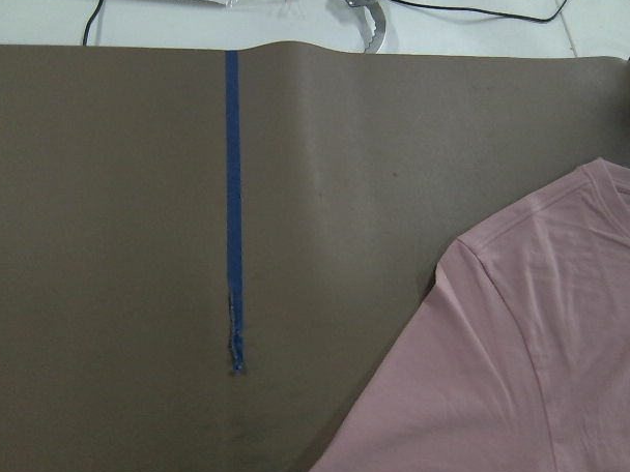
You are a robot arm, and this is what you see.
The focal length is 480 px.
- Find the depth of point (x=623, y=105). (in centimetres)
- Its depth is about 42 cm.
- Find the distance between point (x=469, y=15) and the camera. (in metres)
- About 0.58 m from the camera.
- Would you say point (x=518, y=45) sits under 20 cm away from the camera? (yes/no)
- No
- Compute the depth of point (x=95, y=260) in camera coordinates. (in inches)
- I'd estimate 12 in.
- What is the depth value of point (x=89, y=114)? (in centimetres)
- Somewhere near 35 cm.
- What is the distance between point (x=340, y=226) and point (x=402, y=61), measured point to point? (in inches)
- About 6 in apart.
